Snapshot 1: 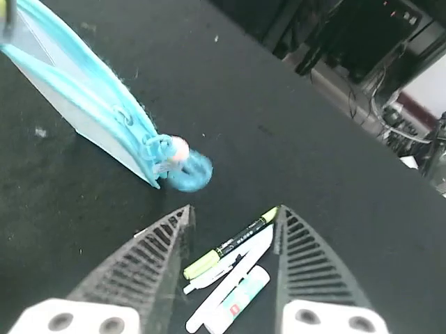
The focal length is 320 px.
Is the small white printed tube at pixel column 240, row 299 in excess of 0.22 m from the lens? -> Yes
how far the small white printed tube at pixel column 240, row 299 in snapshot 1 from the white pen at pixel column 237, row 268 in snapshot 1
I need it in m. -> 0.030 m
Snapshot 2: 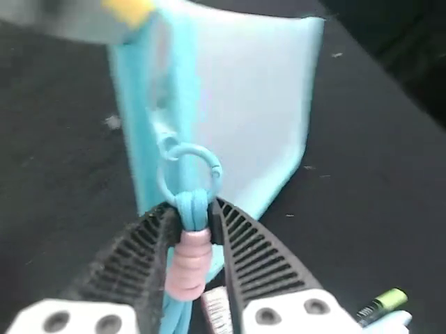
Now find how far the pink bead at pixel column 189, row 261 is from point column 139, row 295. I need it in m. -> 0.043 m
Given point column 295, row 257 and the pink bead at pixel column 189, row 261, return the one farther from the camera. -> The pink bead at pixel column 189, row 261
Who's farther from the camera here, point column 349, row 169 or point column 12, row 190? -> Point column 349, row 169
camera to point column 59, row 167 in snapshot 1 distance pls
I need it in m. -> 0.339 m
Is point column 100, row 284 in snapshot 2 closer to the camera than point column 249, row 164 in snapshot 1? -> Yes
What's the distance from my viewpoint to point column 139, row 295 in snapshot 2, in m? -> 0.080 m
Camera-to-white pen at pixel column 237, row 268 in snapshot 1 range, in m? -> 0.331 m
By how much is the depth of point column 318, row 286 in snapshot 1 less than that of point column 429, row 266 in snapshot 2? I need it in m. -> 0.201 m
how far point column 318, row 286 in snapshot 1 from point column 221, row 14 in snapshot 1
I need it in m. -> 0.503 m
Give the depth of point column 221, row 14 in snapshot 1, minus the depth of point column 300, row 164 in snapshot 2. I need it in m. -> 0.205 m
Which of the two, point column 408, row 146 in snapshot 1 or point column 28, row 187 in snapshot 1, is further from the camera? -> Point column 408, row 146 in snapshot 1
